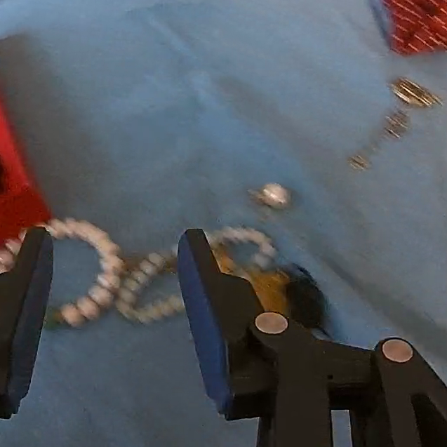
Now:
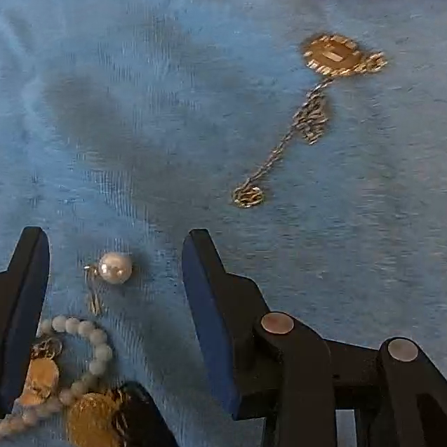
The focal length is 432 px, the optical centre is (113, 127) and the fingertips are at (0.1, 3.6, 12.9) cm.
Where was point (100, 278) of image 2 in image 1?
[264, 202]
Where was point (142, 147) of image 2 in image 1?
[287, 125]
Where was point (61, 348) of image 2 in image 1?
[231, 247]
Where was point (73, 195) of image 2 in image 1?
[239, 150]
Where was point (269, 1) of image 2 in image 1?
[368, 50]
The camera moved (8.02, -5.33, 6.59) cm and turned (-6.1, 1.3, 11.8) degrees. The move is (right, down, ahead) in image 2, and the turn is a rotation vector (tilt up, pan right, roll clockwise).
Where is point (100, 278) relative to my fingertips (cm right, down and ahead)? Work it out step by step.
In image 1: (264, 202)
Lens distortion: too large to triangulate
Depth by eye ≈ 14.6 cm
Right of the camera ≈ -0.4 cm
Down from the camera ≈ 5.3 cm
From the fingertips = (right, down, depth) - fingertips = (-0.4, 5.3, 14.6) - (0.1, 3.6, 12.9) = (-0.5, 1.7, 1.7) cm
If I closed now, would that point be between the fingertips? no
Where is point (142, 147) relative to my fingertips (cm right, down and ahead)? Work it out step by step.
In image 1: (287, 125)
Lens distortion: too large to triangulate
Depth by eye ≈ 16.9 cm
Right of the camera = (x - centre x) · depth / focal length = (142 - 113) · 16.9 / 432 = 1.1 cm
Down from the camera = (y - centre y) · depth / focal length = (147 - 127) · 16.9 / 432 = 0.8 cm
From the fingertips = (right, down, depth) - fingertips = (1.1, 0.8, 16.9) - (0.1, 3.6, 12.9) = (1.0, -2.8, 4.0) cm
If I closed now, would that point be between the fingertips? no
